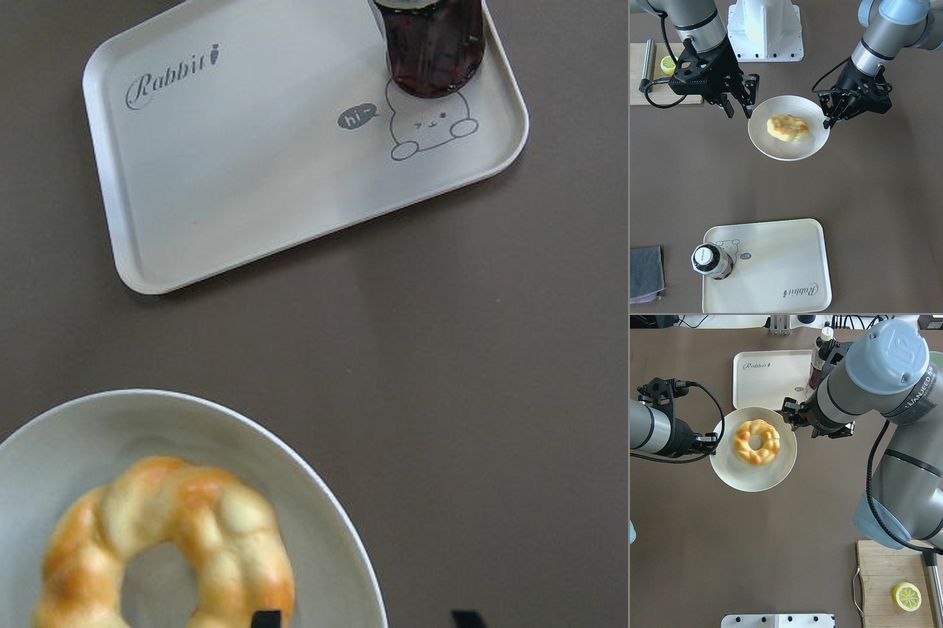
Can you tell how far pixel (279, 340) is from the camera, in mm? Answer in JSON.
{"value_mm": 418}
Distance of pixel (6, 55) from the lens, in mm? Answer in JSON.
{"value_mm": 536}
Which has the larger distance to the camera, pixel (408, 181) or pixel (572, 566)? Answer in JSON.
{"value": "pixel (408, 181)"}
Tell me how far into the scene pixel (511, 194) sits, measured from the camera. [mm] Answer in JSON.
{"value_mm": 387}
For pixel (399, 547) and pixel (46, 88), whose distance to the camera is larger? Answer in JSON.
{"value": "pixel (46, 88)"}
